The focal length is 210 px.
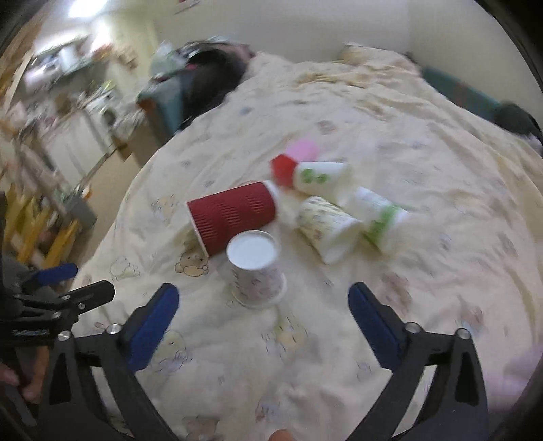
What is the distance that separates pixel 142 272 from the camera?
11.62 inches

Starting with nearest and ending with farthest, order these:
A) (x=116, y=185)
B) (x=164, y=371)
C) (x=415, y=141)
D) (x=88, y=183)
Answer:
(x=164, y=371)
(x=415, y=141)
(x=116, y=185)
(x=88, y=183)

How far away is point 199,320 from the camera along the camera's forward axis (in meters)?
0.23

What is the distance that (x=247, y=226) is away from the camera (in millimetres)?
291

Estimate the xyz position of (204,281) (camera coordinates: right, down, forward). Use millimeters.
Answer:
(-82, 76, 274)

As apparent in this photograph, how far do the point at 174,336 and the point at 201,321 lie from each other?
39mm

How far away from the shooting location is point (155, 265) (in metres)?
0.30

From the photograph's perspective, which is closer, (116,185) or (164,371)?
(164,371)

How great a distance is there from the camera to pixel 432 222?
265 mm

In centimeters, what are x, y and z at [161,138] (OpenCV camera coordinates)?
(-33.2, -28.3, 58.1)

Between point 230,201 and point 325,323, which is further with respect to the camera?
point 230,201

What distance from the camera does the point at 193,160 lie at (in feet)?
1.43

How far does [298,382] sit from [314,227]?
18.5 centimetres

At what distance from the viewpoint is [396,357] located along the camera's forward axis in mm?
55

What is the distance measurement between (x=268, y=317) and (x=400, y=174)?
1.178 feet

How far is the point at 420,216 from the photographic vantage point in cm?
27.7

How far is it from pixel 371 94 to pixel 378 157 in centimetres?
56.6
